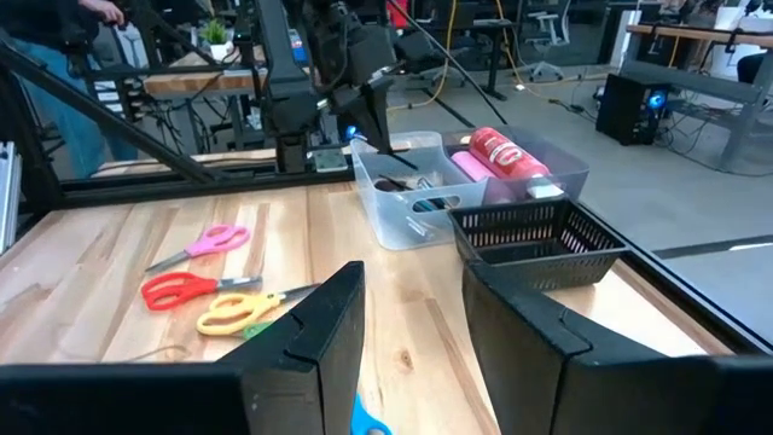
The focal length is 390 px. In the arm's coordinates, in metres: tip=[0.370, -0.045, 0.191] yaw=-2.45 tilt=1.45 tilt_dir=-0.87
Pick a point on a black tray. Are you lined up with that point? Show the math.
Black tray: at (538, 239)
Spot straight below the gripper: below the picture
Offset right in the picture ≈ 0.168 m
Offset up in the picture ≈ 0.331 m
Picture right, in the arm's axes = (cos(yaw), sin(yaw)) = (cos(-2.45), sin(-2.45)) = (-0.770, -0.638)
Picture up, in the arm's axes = (-sin(yaw), cos(yaw)) = (0.638, -0.770)
Move = offset right × picture right + offset up × picture up = 0.168 × (-0.770, -0.638) + 0.331 × (0.638, -0.770) = (0.082, -0.362) m
New position = tip + move = (0.370, -0.045) + (0.082, -0.362) = (0.452, -0.407) m
Length of the move = √(0.082² + (-0.362)²) = 0.371 m
Lined up (within 0.02 m)? 0.371 ≥ 0.02, so no
